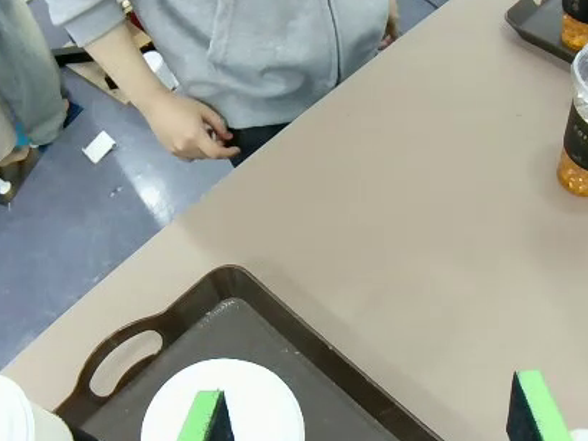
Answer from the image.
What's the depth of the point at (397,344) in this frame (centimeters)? 44.9 cm
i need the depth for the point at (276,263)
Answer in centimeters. 51.5 cm
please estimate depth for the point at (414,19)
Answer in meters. 2.192 m
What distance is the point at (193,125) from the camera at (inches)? 26.1 in
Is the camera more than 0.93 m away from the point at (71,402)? No
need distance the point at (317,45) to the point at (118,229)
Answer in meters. 1.257 m
